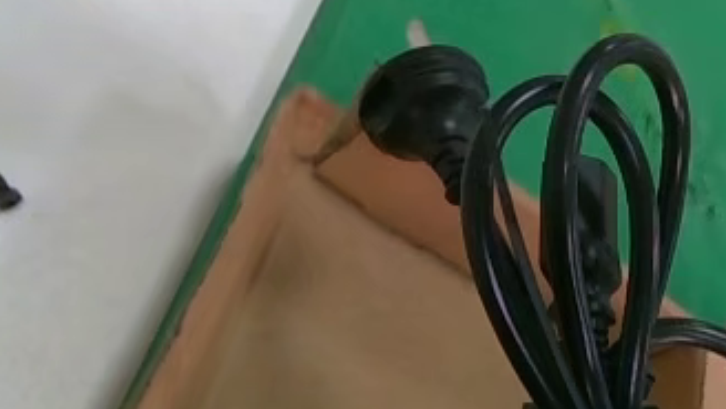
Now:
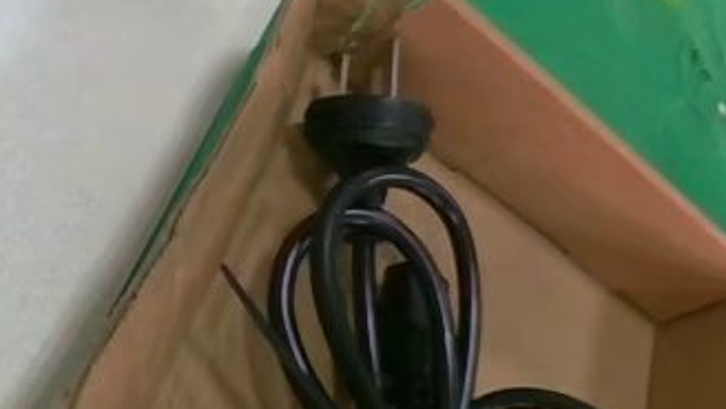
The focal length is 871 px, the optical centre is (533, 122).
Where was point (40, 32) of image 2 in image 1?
[66, 163]
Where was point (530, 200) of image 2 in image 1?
hidden
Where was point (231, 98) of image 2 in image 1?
[224, 203]
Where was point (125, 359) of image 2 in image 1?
out of view
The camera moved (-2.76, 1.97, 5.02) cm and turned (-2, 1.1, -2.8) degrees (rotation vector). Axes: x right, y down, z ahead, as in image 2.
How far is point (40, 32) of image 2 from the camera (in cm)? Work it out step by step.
In image 1: (66, 163)
Lens distortion: small
With the camera's turn undone = (66, 163) rotated by (2, -1.1, 2.8) degrees = (44, 109)
Shift in y = 109 - 32 = 77 px
Pixels from centre = 109 - 122 = -13 px
Depth = (focal length * move down - pixels from centre * move ahead) / shift = (871 * 1.97 - (-13) * 5.02) / 77 = (1715.87 - (-65.26)) / 77 = 1781.13 / 77 = 23.1 cm
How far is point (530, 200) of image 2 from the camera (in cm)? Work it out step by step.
In image 1: hidden, so can't triangulate
Depth by eye ~ 30.9 cm
